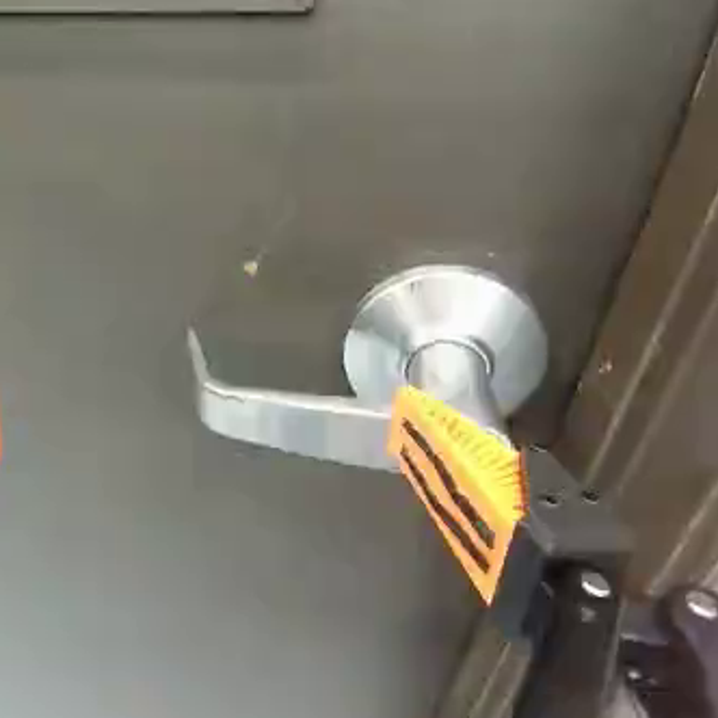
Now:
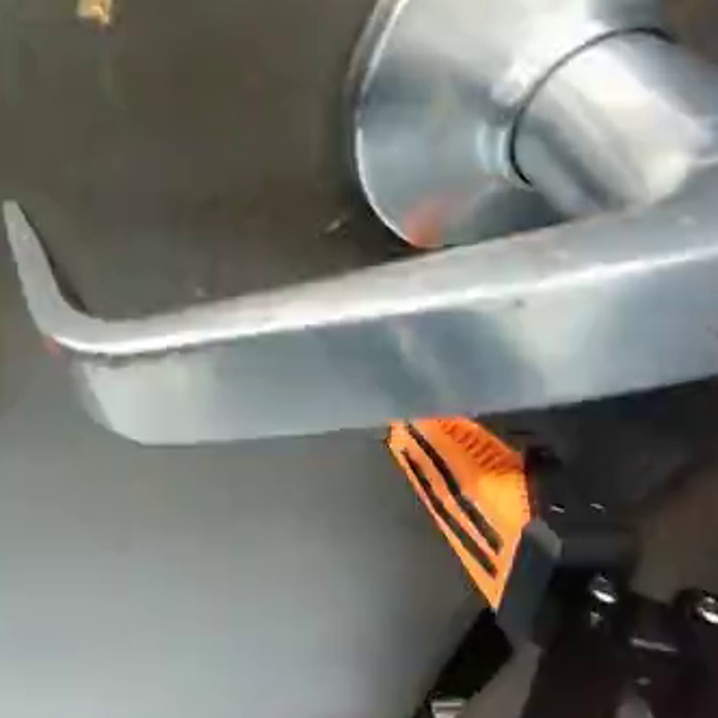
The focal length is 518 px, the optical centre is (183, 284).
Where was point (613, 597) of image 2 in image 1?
on the gripper
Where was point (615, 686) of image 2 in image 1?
on the gripper
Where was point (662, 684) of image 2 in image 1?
on the gripper
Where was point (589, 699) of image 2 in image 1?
on the gripper
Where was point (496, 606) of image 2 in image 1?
on the gripper
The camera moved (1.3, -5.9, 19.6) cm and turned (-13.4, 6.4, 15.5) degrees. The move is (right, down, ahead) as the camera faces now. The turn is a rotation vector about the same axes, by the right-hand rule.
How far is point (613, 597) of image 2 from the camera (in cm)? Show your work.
Same point in image 1: it moves with the camera, so can't triangulate
Depth by eye ≈ 10.0 cm
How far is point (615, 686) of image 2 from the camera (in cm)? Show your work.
Same point in image 1: it moves with the camera, so can't triangulate
Depth by eye ≈ 8.6 cm
